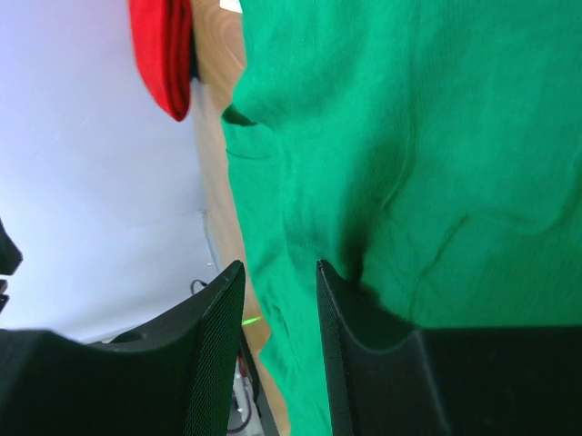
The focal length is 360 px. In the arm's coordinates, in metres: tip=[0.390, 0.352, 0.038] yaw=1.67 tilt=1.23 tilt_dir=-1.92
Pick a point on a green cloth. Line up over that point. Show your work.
Green cloth: at (403, 133)
Spot straight below the gripper: (314, 259)
Gap right in the image ≈ 0.045 m
Gap up in the image ≈ 0.063 m
Image right, in the arm's axes = (cos(yaw), sin(yaw)) = (cos(1.67), sin(1.67)) = (-0.099, 0.995)
Image up, in the arm's axes = (-sin(yaw), cos(yaw)) = (-0.995, -0.099)
Move = gap right * image right + gap up * image up = 0.045 * (-0.099, 0.995) + 0.063 * (-0.995, -0.099) = (-0.067, 0.039) m
New position = tip + move = (0.390, 0.352) + (-0.067, 0.039) = (0.323, 0.391) m
Length of the move = sqrt((-0.067)^2 + 0.039^2) = 0.078 m
Lined up to begin with (within 0.02 m)? 0.078 >= 0.02, so no
